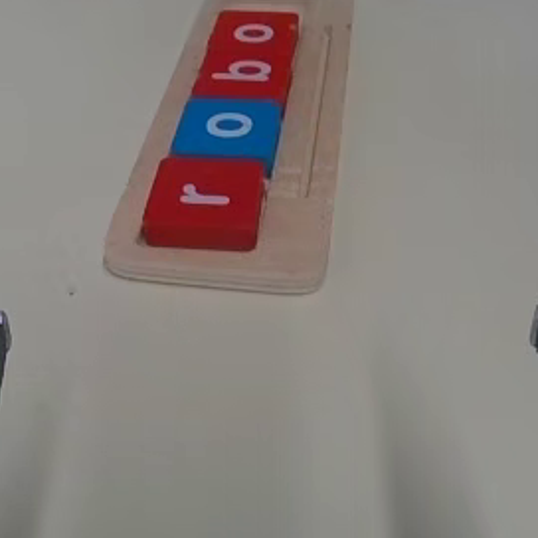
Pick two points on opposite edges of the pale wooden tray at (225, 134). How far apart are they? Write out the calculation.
True size ≈ 5.6 cm
Edges: (151, 127), (340, 146)
Size in pixels = √((340 − 151)² + (146 − 127)²) = 190 px
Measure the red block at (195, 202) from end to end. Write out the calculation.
True size ≈ 2.8 cm
Edges: (150, 200), (262, 206)
Size in pixels = √((262 − 150)² + (206 − 200)²) = 112 px
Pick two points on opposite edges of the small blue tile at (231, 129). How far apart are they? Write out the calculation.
True size ≈ 2.8 cm
Edges: (181, 119), (278, 139)
Size in pixels = √((278 − 181)² + (139 − 119)²) = 99 px
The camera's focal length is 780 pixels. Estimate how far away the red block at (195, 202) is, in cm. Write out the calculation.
Distance = focal length × true size ÷ size in pixels = 780 × 2.8 ÷ 112 = 19.5 cm
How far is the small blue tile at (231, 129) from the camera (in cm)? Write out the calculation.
Distance = focal length × true size ÷ size in pixels = 780 × 2.8 ÷ 99 = 22.1 cm
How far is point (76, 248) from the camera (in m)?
0.20
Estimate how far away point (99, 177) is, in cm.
22.6
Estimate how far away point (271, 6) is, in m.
0.28
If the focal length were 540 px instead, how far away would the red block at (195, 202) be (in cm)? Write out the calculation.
Distance = focal length × true size ÷ size in pixels = 540 × 2.8 ÷ 112 = 13.5 cm
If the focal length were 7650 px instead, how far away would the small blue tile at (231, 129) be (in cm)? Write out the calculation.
Distance = focal length × true size ÷ size in pixels = 7650 × 2.8 ÷ 99 = 216.4 cm
